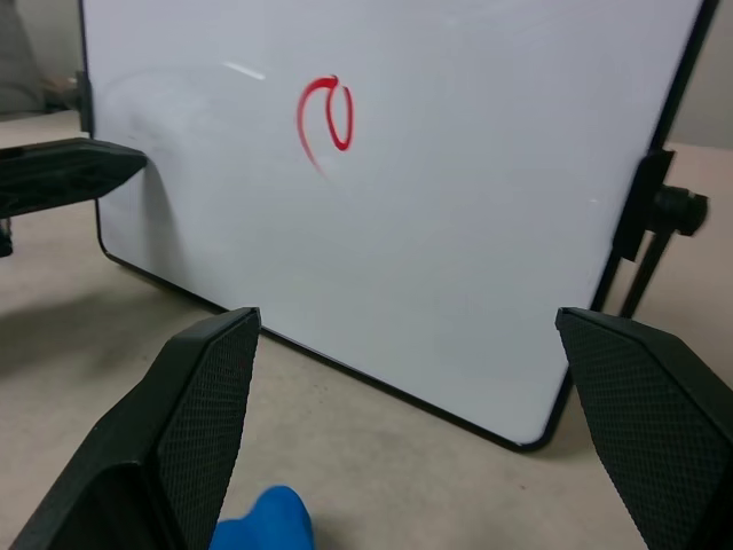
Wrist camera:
| the point at (364, 395) z distance from camera (cm) | 21.5 |
| the eraser at (265, 523) distance from viewpoint (cm) | 14.0 |
| camera-to-point at (622, 162) distance (cm) | 14.4 |
